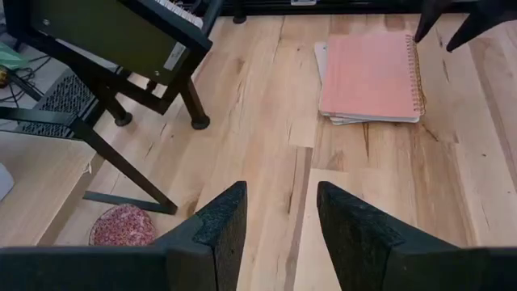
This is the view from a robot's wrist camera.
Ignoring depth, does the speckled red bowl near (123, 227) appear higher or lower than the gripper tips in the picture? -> In the picture, the speckled red bowl near (123, 227) appears lower than the gripper tips.
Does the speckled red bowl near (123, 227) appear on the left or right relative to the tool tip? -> Left, as far as I can tell.
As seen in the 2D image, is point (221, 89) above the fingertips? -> Yes.
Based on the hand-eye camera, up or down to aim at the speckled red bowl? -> Down.
